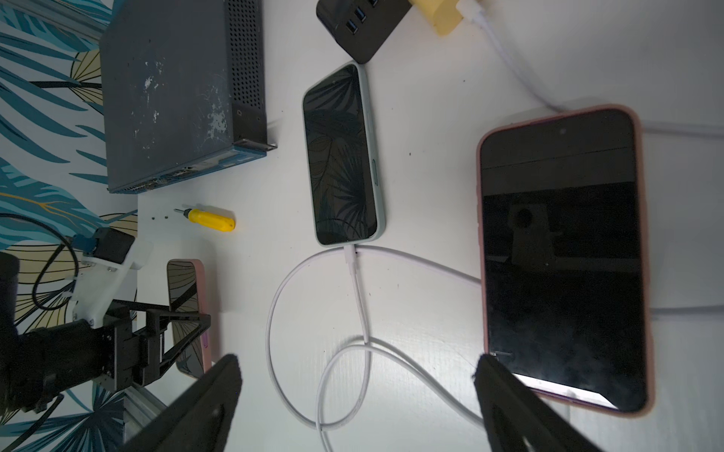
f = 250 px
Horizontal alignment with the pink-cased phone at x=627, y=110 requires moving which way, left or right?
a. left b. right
b
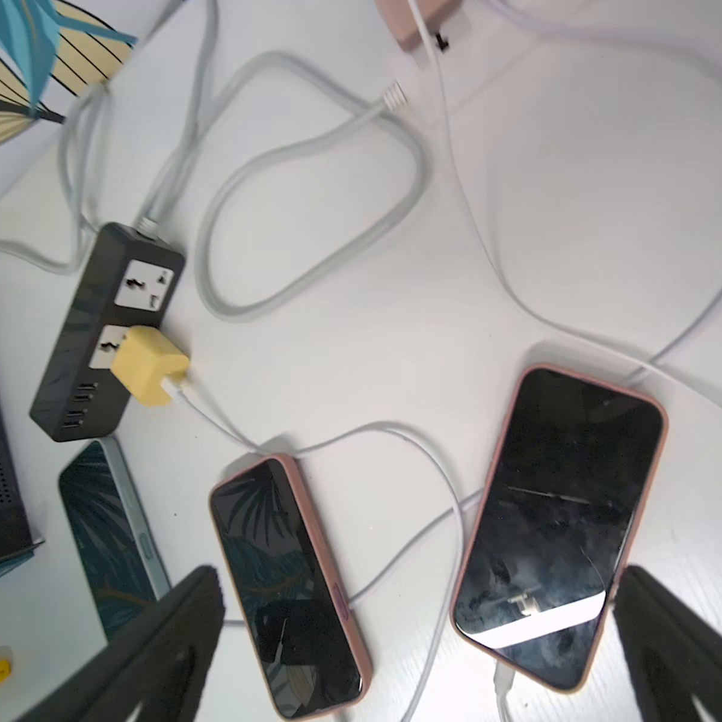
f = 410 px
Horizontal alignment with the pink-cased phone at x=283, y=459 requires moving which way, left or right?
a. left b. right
a
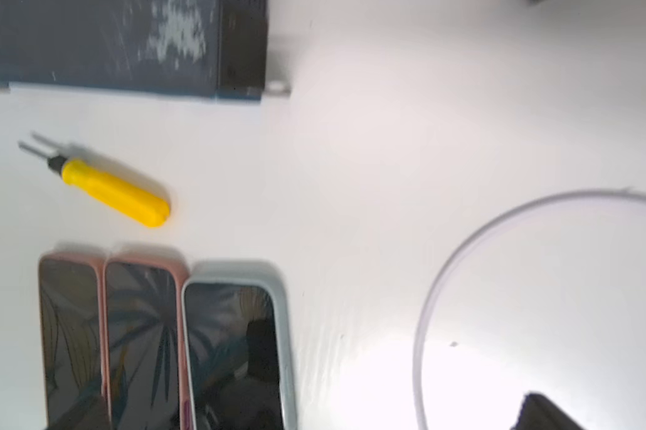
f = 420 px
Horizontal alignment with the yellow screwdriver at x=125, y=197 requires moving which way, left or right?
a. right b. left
b
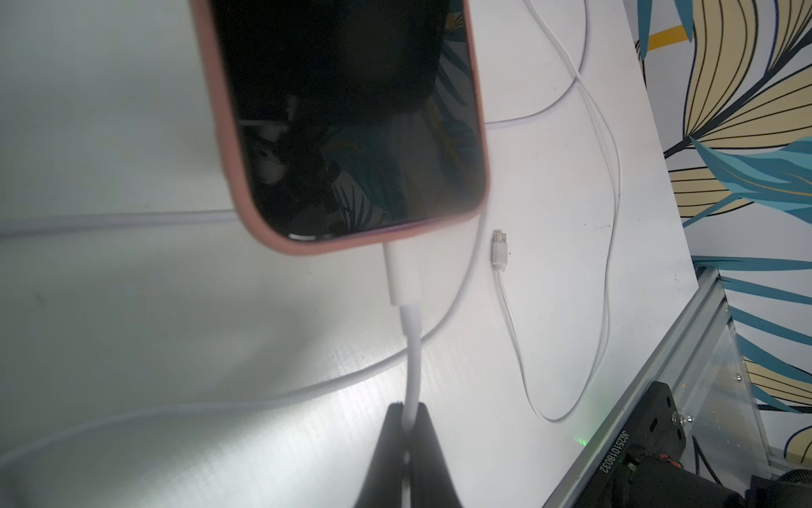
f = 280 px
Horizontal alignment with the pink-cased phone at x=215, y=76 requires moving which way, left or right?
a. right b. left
b
